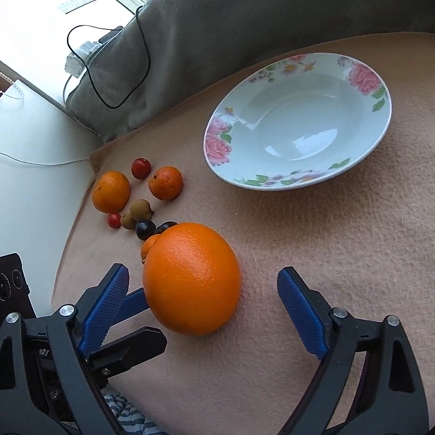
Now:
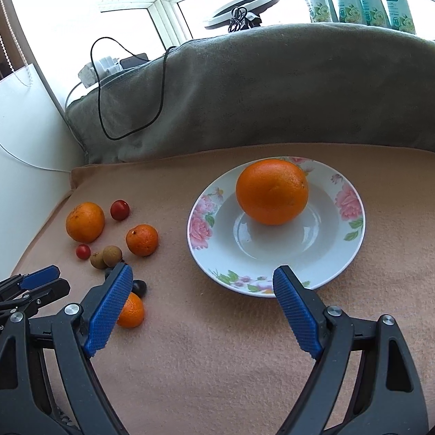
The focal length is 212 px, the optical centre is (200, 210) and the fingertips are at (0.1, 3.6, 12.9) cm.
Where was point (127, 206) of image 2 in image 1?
[146, 162]
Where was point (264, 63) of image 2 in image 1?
out of view
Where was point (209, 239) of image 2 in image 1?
[229, 154]
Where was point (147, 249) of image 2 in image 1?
[172, 189]
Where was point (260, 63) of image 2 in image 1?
out of view
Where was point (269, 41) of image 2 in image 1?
out of view
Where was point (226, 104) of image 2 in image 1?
[210, 32]
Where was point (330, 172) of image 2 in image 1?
[334, 57]
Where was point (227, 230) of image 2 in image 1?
[247, 141]
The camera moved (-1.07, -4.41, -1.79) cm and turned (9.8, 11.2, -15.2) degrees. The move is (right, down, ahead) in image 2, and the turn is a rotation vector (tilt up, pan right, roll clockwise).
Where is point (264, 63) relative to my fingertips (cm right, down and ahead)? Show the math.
Match in image 1: out of view, so can't triangulate
Estimated depth ≈ 20.5 cm
Right of the camera ≈ 7.7 cm
Down from the camera ≈ -18.1 cm
Offset = (right, down, depth) − fingertips = (7.7, -18.1, 20.5) − (0.1, 3.6, 12.9) = (7.6, -21.7, 7.6) cm
Would the fingertips close on that exact spot? no
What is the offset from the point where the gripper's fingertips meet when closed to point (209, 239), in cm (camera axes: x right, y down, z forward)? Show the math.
Match in image 1: (229, 154)
Lens distortion: small
With the camera's turn undone = (229, 154) rotated by (-9.8, -11.2, 15.2) degrees = (196, 195)
Shift in y = 195 − 239 = -44 px
Pixels from centre = 195 − 210 = -15 px
Depth = (focal length × move down − pixels from centre × move ahead) / shift = (212 × (-4.41) − (-15) × (-1.79)) / (-44) = (-934.92 − 26.85) / (-44) = -961.77 / (-44) = 21.9 cm
Right of the camera = (x − centre x) × depth / focal length = (209 − 200) × 21.9 / 212 = 0.9 cm
Down from the camera = (y − centre y) × depth / focal length = (239 − 210) × 21.9 / 212 = 3.0 cm
Offset = (right, down, depth) − fingertips = (0.9, 3.0, 21.9) − (0.1, 3.6, 12.9) = (0.8, -0.6, 9.0) cm
Would the fingertips close on that exact spot? no
